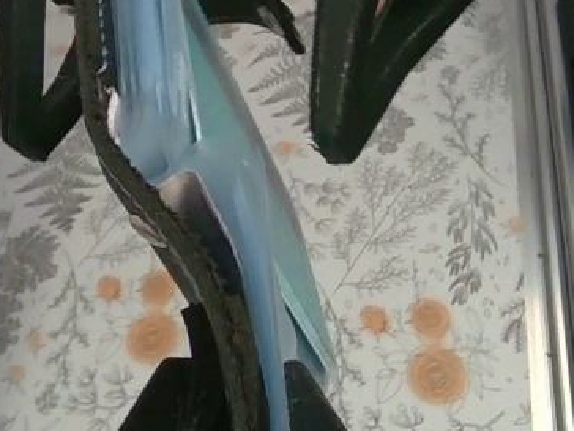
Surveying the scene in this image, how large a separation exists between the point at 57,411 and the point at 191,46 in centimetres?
44.6

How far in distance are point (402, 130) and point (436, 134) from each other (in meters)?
0.027

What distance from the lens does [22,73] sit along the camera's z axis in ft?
0.570

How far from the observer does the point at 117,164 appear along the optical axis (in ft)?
0.298

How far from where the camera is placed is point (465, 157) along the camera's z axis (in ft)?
1.884

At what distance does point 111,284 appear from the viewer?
534 mm

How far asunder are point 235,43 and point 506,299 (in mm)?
336

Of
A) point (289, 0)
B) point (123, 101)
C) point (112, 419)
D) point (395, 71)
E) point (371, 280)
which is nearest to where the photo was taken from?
point (123, 101)

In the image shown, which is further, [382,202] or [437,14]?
[382,202]

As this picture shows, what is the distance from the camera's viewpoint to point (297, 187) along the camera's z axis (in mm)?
569

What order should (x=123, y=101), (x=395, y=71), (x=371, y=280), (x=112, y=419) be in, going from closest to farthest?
(x=123, y=101), (x=395, y=71), (x=112, y=419), (x=371, y=280)

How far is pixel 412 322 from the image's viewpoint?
509 mm

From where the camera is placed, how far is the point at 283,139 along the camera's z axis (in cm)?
59.3

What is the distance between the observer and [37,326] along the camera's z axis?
1.707 ft

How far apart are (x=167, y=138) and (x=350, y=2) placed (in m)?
0.059

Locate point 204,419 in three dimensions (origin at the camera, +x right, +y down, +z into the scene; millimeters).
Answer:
(-9, 21, 74)

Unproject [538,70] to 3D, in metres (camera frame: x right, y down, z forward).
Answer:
(0.220, -0.129, 0.614)

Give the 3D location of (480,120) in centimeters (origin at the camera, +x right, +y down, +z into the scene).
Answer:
(16.2, -8.1, 59.2)

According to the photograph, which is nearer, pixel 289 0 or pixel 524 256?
pixel 524 256

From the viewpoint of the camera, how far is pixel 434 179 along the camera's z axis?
1.857 feet

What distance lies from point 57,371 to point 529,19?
0.515m

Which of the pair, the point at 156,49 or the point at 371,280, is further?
the point at 371,280

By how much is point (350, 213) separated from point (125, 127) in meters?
0.469
